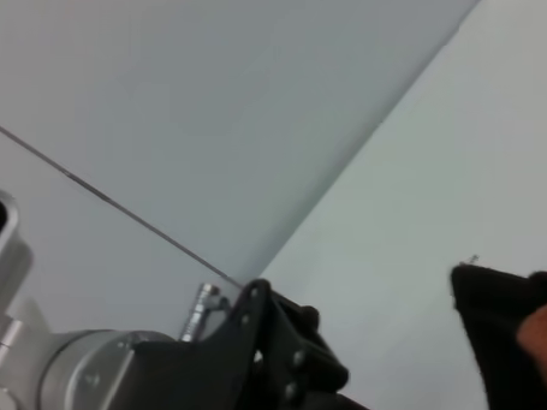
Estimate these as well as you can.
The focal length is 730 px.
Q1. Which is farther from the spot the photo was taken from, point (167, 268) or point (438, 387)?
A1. point (167, 268)

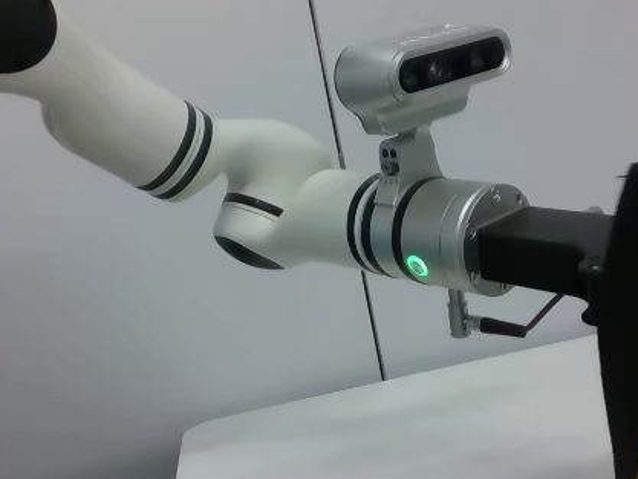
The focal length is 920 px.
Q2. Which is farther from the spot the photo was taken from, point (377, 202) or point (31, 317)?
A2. point (31, 317)

